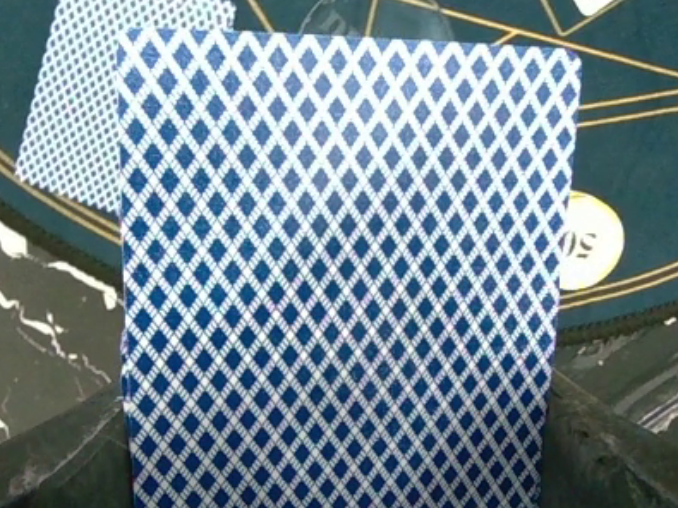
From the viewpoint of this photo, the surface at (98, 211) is 31 cm away.
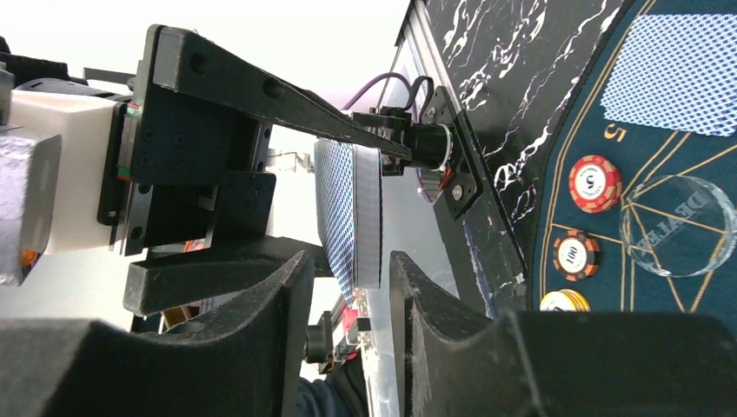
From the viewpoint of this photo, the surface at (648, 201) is 25 cm away.
